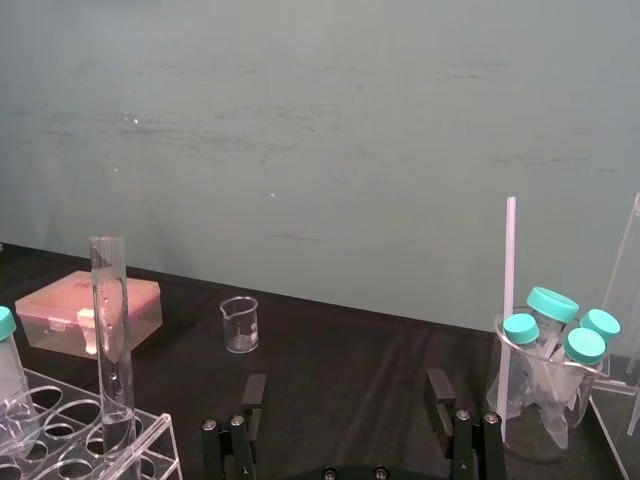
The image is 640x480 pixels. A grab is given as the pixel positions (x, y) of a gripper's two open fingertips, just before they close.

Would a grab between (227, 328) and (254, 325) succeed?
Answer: No

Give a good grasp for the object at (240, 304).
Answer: [[213, 332], [268, 325]]

